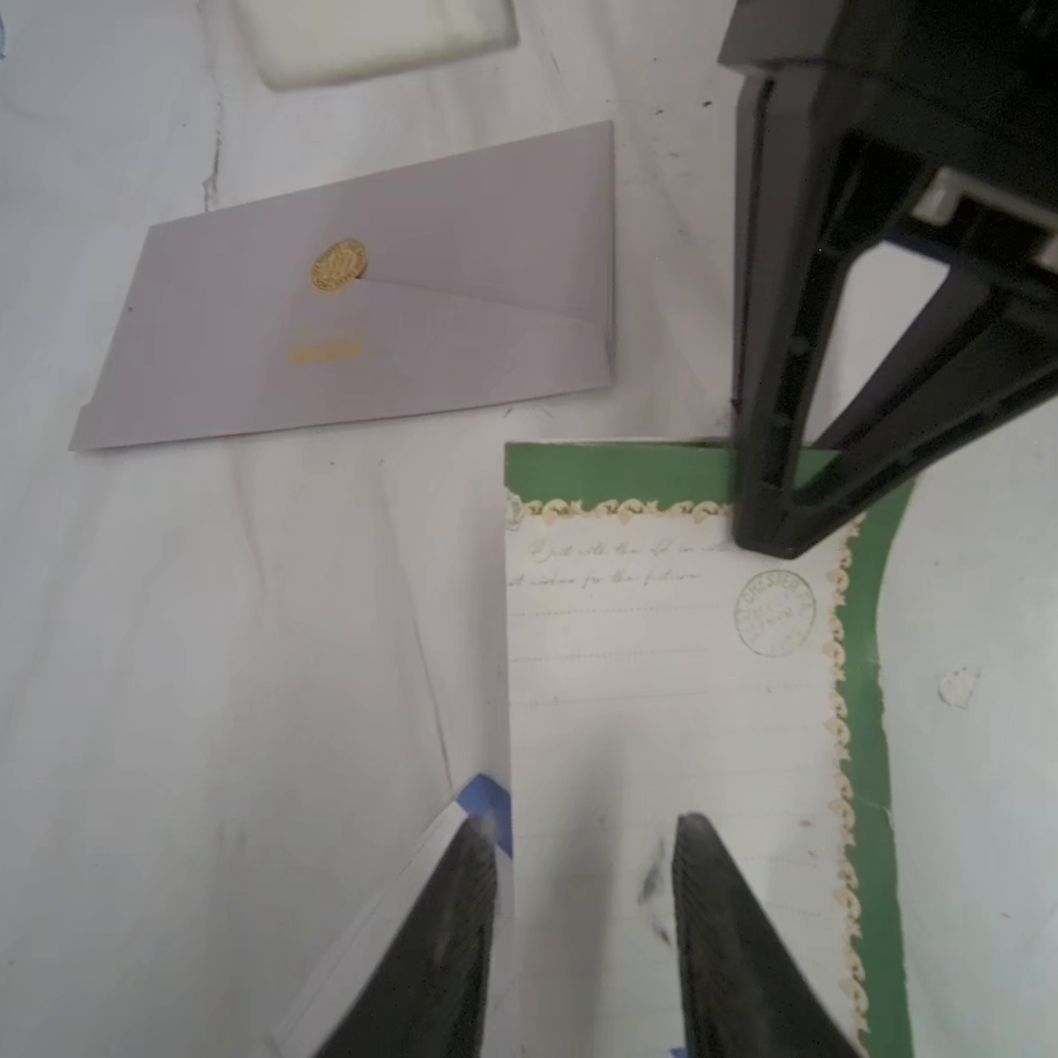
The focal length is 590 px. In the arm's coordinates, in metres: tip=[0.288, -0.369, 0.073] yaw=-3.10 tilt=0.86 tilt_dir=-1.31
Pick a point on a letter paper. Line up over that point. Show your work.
Letter paper: at (664, 686)
Where the gripper would land: (629, 827)
Offset right in the picture ~ 0.009 m
Offset up in the picture ~ 0.027 m
Picture right, in the arm's axes = (cos(yaw), sin(yaw)) = (cos(-3.10), sin(-3.10)) = (-0.999, -0.042)
Picture up, in the arm's axes = (-sin(yaw), cos(yaw)) = (0.042, -0.999)
Move = offset right * picture right + offset up * picture up = 0.009 * (-0.999, -0.042) + 0.027 * (0.042, -0.999) = (-0.008, -0.027) m
Target = tip + move = (0.288, -0.369) + (-0.008, -0.027) = (0.280, -0.396) m
Length of the move = sqrt((-0.008)**2 + (-0.027)**2) = 0.028 m
Lined up already (within 0.02 m)? 0.028 >= 0.02, so no
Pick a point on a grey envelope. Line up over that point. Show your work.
Grey envelope: at (353, 294)
Where the gripper would land: (629, 827)
Offset right in the picture ~ -0.107 m
Offset up in the picture ~ 0.171 m
Picture right, in the arm's axes = (cos(yaw), sin(yaw)) = (cos(-3.10), sin(-3.10)) = (-0.999, -0.042)
Picture up, in the arm's axes = (-sin(yaw), cos(yaw)) = (0.042, -0.999)
Move = offset right * picture right + offset up * picture up = -0.107 * (-0.999, -0.042) + 0.171 * (0.042, -0.999) = (0.114, -0.166) m
Target = tip + move = (0.288, -0.369) + (0.114, -0.166) = (0.402, -0.535) m
Length of the move = sqrt(0.114**2 + (-0.166)**2) = 0.201 m
Lined up already (within 0.02 m)? 0.201 >= 0.02, so no
